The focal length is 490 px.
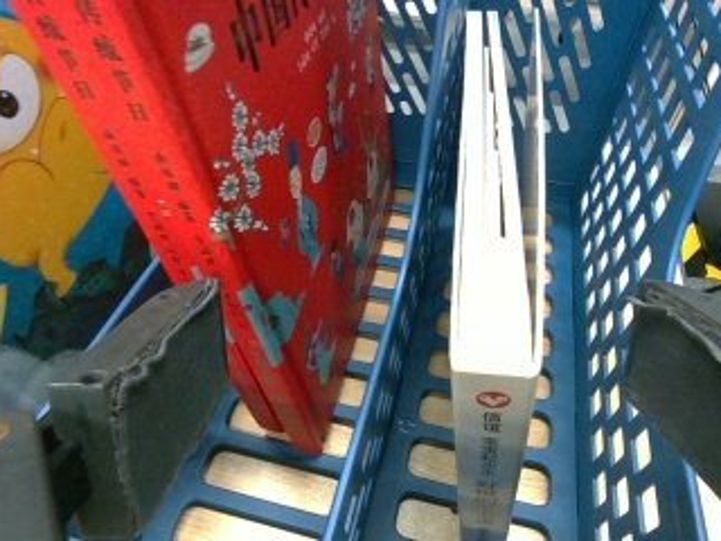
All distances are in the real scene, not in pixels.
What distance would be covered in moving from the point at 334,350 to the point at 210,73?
0.13 metres

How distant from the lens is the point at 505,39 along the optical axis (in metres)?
0.25

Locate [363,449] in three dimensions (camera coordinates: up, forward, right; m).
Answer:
(-0.052, 0.142, 0.001)

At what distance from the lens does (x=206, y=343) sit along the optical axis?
0.09 meters

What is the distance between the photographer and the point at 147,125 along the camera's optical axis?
0.310 feet

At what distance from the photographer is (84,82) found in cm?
9.8

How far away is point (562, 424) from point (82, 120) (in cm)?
20.6

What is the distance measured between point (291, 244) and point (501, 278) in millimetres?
77

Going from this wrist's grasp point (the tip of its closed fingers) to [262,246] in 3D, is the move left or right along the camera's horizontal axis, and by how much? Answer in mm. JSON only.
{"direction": "left", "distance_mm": 41}

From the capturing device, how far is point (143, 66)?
86 mm

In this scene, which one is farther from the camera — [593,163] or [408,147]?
[408,147]

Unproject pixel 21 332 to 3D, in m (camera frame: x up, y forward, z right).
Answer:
(-0.022, 0.176, -0.118)

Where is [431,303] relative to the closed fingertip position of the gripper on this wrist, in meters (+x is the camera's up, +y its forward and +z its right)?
(-0.011, 0.144, 0.023)

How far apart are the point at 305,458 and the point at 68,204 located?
0.14 m

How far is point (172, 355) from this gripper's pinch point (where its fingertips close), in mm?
56

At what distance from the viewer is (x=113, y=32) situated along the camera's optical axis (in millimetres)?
82

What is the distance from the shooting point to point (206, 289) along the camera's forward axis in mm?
88

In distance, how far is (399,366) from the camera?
0.20 meters

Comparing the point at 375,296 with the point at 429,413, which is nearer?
the point at 429,413

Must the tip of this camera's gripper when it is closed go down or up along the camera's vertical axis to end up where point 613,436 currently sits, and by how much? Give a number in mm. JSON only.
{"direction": "down", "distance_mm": 52}

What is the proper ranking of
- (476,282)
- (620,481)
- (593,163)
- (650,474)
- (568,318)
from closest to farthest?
(476,282), (650,474), (620,481), (568,318), (593,163)

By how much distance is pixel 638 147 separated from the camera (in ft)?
0.65

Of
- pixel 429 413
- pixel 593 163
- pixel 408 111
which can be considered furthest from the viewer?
pixel 408 111

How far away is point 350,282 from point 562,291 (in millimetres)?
119

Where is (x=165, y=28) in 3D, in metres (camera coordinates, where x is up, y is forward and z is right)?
(0.044, 0.089, -0.035)

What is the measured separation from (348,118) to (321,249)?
0.06 m

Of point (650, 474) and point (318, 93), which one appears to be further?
point (318, 93)
